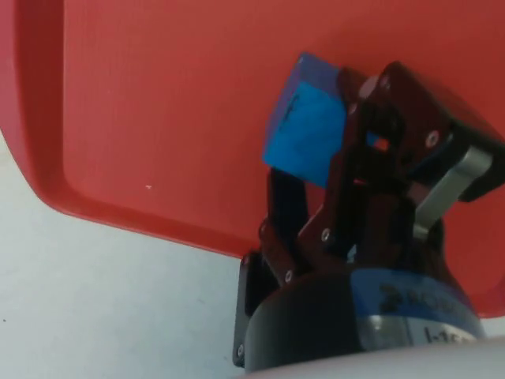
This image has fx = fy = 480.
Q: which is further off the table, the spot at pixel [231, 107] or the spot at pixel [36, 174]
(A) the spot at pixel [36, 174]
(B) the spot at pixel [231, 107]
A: (A) the spot at pixel [36, 174]
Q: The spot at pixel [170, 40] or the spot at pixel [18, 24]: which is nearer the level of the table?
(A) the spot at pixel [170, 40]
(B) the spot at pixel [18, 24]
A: (A) the spot at pixel [170, 40]
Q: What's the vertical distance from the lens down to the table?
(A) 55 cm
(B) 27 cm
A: (B) 27 cm
